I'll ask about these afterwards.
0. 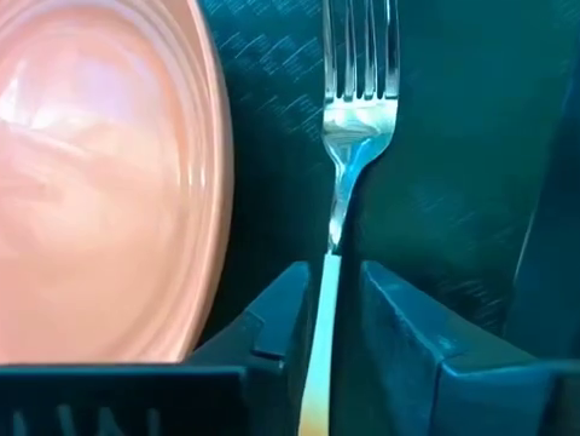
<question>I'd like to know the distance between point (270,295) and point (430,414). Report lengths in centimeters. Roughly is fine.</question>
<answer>4 cm</answer>
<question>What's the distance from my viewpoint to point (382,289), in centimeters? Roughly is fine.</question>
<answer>9 cm</answer>
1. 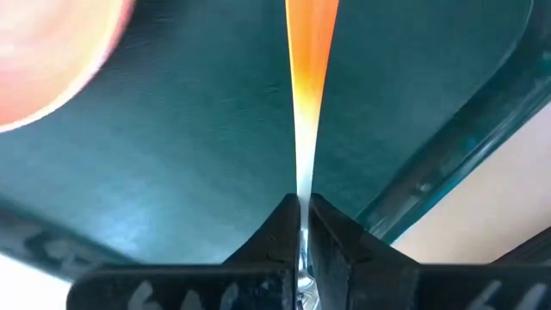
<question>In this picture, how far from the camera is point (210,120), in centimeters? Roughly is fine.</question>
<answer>18 cm</answer>
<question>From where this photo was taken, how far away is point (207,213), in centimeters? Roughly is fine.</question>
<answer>21 cm</answer>
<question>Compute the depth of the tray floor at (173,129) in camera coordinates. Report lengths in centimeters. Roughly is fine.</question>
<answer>19 cm</answer>
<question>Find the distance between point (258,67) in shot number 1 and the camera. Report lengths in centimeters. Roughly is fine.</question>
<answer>17 cm</answer>
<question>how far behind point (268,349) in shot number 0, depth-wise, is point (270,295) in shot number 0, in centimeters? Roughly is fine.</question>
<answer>2 cm</answer>
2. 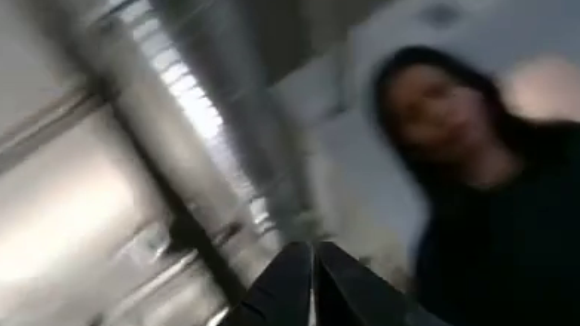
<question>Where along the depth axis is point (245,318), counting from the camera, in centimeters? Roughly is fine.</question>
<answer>7 cm</answer>
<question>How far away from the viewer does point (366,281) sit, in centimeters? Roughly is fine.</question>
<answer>8 cm</answer>
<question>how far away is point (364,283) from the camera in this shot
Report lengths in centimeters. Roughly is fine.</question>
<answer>8 cm</answer>
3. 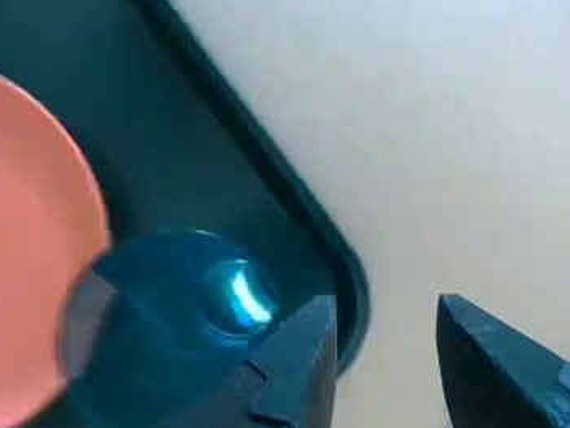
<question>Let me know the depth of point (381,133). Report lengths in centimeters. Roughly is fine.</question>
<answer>41 cm</answer>
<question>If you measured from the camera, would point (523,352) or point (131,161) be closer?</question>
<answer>point (523,352)</answer>
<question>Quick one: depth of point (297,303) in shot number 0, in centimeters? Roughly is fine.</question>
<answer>8 cm</answer>
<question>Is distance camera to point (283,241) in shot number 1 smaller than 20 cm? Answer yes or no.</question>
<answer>yes</answer>
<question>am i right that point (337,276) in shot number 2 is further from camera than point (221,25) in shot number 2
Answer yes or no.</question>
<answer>no</answer>
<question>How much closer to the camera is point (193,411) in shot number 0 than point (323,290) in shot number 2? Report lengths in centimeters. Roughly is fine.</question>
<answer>5 cm</answer>
